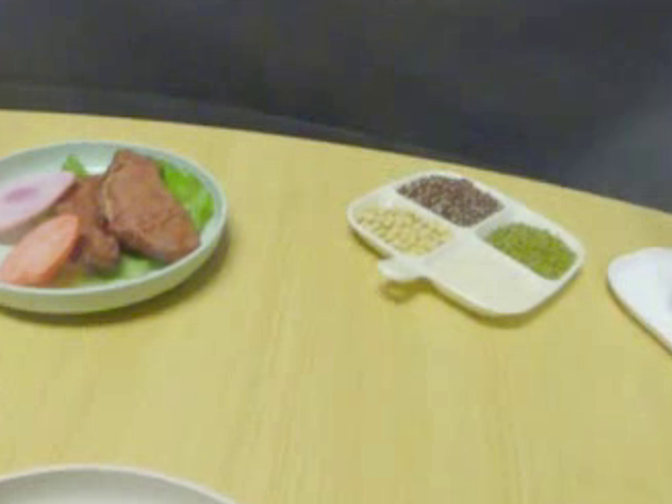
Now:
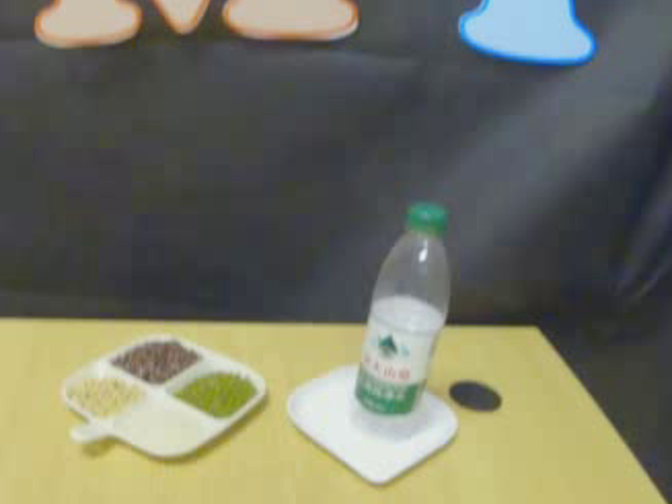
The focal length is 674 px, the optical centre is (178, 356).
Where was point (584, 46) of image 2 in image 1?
out of view
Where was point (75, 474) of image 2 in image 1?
[377, 321]
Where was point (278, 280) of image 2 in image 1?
[559, 143]
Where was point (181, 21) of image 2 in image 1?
out of view
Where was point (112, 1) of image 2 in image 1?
out of view
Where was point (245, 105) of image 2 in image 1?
out of view
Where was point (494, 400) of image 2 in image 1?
out of view
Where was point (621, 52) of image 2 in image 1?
out of view
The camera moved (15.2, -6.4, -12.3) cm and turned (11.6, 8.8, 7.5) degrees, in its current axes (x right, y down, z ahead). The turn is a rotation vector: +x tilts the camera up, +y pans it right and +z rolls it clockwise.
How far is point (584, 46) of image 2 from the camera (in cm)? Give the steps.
Match in image 1: out of view, so can't triangulate
Depth by eye ≈ 60.7 cm
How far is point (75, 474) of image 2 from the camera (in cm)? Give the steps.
Match in image 1: (377, 321)
Lens distortion: too large to triangulate
Depth by eye ≈ 55.7 cm
